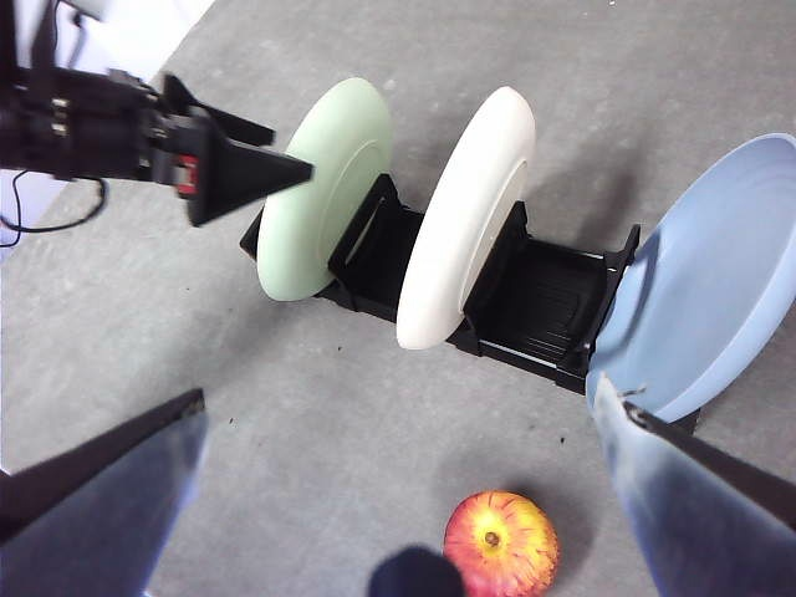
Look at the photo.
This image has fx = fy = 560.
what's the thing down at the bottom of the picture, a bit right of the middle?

it's a red and yellow apple.

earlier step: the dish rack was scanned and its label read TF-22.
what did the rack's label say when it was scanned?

it said TF-22.

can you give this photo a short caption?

a green, a white and a blue plate stand in a black rack on a grey surface, with an apple nearby and a robot gripper on the left.

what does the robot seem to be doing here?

it looks like it's putting plates into a rack or taking them out.

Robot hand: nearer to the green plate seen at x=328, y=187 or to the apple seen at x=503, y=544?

the apple

